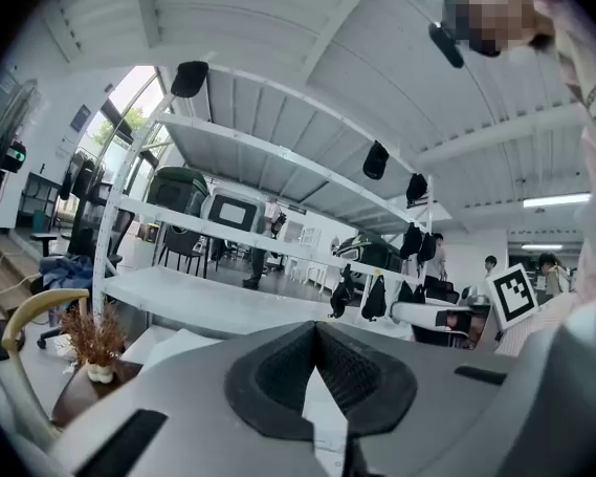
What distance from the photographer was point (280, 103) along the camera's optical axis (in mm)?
817

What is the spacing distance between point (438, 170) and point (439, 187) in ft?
1.211

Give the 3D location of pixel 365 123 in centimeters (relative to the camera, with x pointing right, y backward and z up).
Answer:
(75.9, -153.8, 137.1)

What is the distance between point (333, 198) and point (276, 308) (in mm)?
817

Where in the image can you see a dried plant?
[93, 342]

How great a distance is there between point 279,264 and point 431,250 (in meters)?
4.520

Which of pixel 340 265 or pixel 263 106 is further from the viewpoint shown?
pixel 263 106

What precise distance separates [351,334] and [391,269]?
4.224 feet

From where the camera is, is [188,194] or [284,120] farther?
[284,120]

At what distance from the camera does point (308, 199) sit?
1207 mm

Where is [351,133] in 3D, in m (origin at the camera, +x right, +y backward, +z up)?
(0.339, -0.903, 0.695)

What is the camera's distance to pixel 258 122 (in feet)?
3.363

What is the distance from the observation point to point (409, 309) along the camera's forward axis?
0.559 ft

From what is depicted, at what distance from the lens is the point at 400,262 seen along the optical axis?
120.5 centimetres

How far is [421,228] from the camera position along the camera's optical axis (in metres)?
1.020

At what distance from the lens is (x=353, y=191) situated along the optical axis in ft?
2.666

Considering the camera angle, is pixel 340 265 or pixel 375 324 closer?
pixel 340 265

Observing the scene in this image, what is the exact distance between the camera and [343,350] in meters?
0.072
